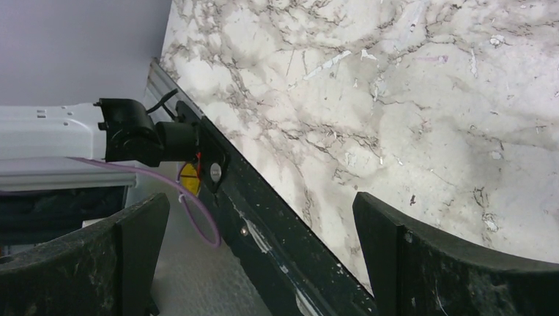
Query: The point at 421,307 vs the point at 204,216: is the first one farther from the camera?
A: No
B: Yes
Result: A
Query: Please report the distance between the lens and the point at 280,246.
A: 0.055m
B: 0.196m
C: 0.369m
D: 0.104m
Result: C
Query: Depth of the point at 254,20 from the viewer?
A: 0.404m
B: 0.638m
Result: A
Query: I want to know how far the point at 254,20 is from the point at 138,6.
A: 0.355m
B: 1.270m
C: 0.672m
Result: A
